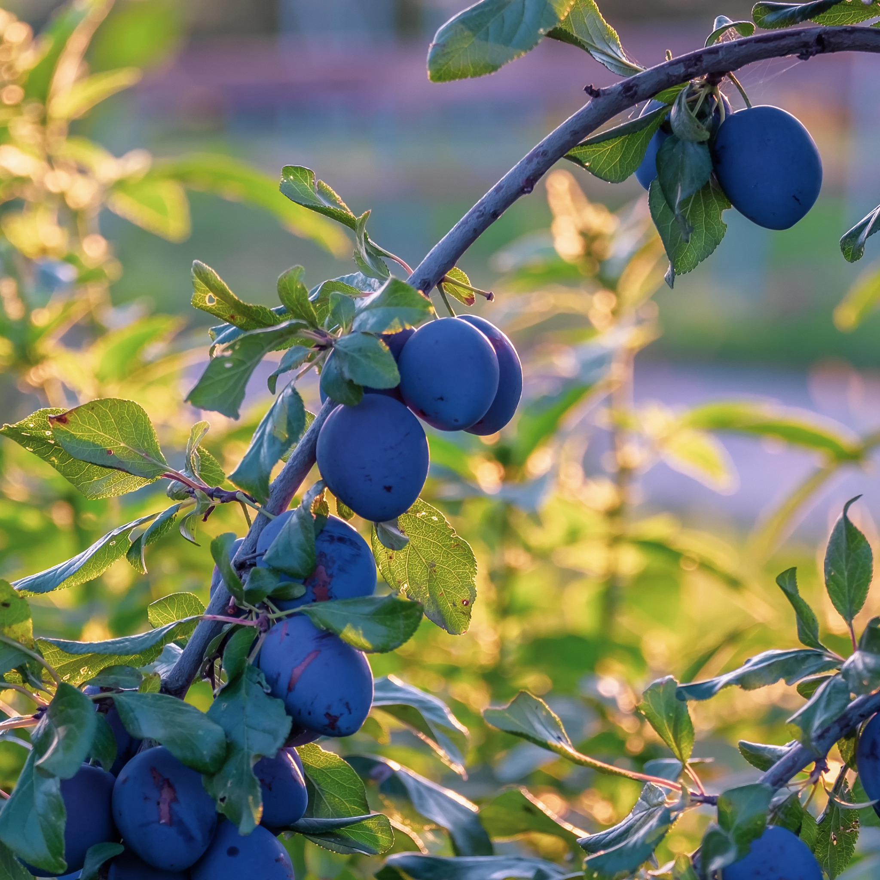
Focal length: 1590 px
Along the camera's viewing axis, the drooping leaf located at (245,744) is 19.6 inches out.
